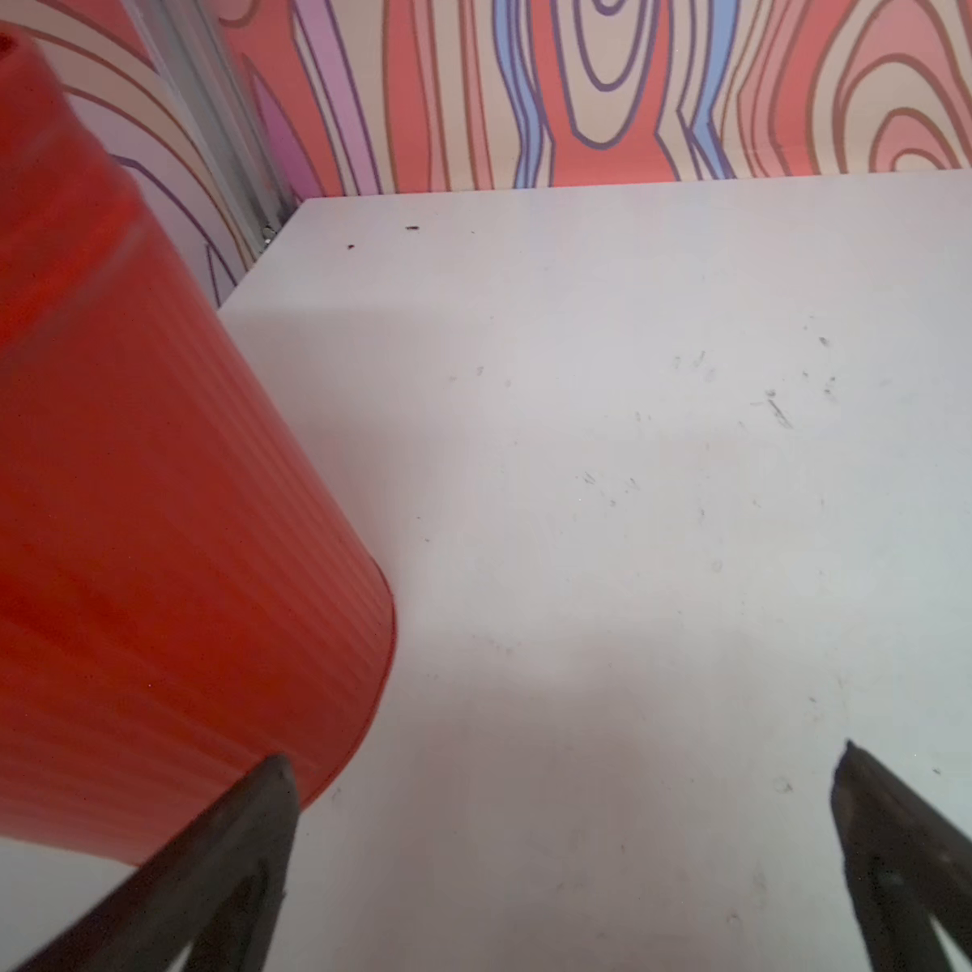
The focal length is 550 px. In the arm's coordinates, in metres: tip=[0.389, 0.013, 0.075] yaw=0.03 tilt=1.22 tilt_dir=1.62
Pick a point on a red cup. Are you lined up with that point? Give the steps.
Red cup: pixel (88, 609)
Where the gripper would land if it went straight down: (571, 862)
Offset right in the image ≈ -0.074 m
Offset up in the image ≈ 0.017 m
Image right, in the arm's axes = (cos(yaw), sin(yaw)) = (cos(0.03), sin(0.03)) = (1.000, 0.030)
Image up, in the arm's axes = (-sin(yaw), cos(yaw)) = (-0.030, 1.000)
Move = offset right · image right + offset up · image up = -0.074 · (1.000, 0.030) + 0.017 · (-0.030, 1.000) = (-0.075, 0.015) m
Target = tip + move = (0.389, 0.013) + (-0.075, 0.015) = (0.314, 0.028) m
Length of the move = √((-0.075)² + 0.015²) = 0.076 m
Lined up (within 0.02 m)? 0.076 ≥ 0.02, so no
